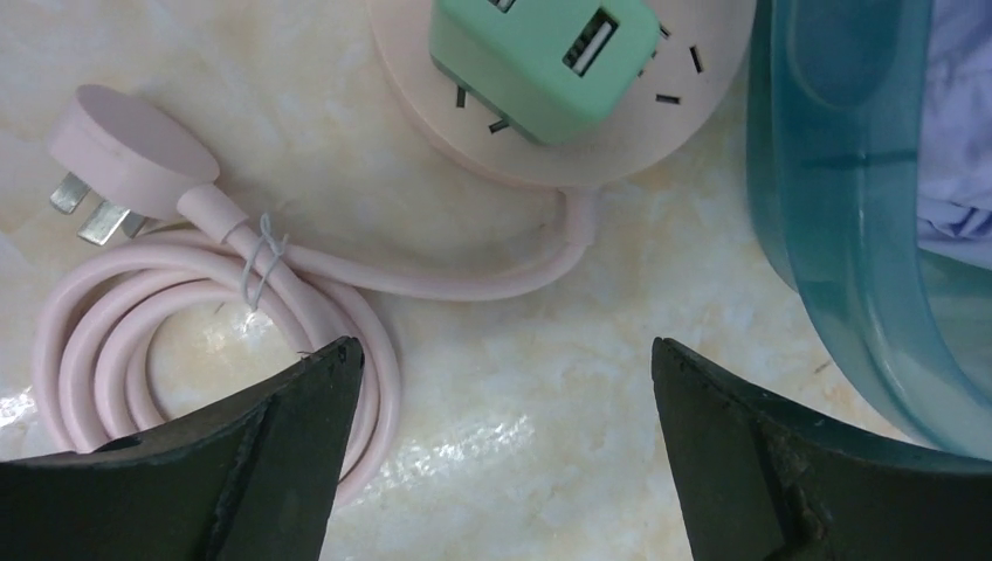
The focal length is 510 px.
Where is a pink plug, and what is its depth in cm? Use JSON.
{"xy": [129, 152], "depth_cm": 13.1}
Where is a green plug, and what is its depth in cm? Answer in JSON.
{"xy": [549, 57], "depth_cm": 10.6}
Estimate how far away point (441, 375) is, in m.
0.181
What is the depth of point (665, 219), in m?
0.183
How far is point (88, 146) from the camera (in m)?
0.131
